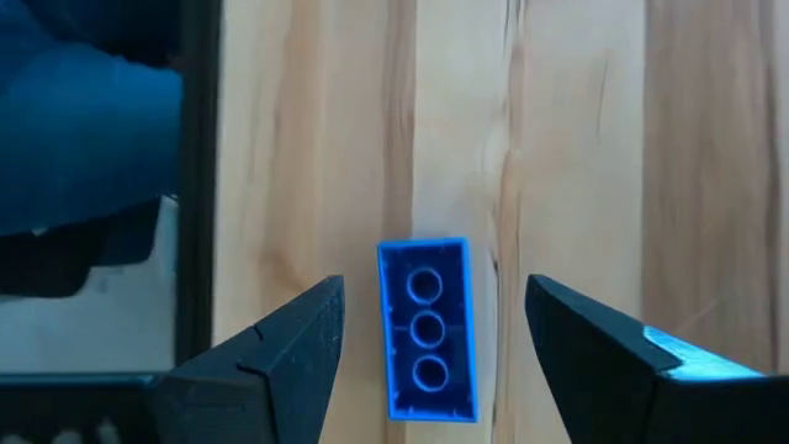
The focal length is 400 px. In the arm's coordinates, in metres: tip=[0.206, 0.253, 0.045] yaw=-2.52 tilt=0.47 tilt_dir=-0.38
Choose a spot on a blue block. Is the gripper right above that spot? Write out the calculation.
Blue block: at (423, 265)
Where the gripper would land: (453, 281)
Offset right in the image ≈ -0.010 m
Offset up in the image ≈ 0.005 m
Image right, in the arm's axes = (cos(yaw), sin(yaw)) = (cos(-2.52), sin(-2.52)) = (-0.813, -0.582)
Image up, in the arm's axes = (-sin(yaw), cos(yaw)) = (0.582, -0.813)
Move = offset right · image right + offset up · image up = -0.010 · (-0.813, -0.582) + 0.005 · (0.582, -0.813) = (0.011, 0.002) m
Goal = tip + move = (0.206, 0.253) + (0.011, 0.002) = (0.217, 0.255) m
Distance to move = √(0.011² + 0.002²) = 0.011 m
Lined up (within 0.02 m)? 0.011 < 0.02, so yes
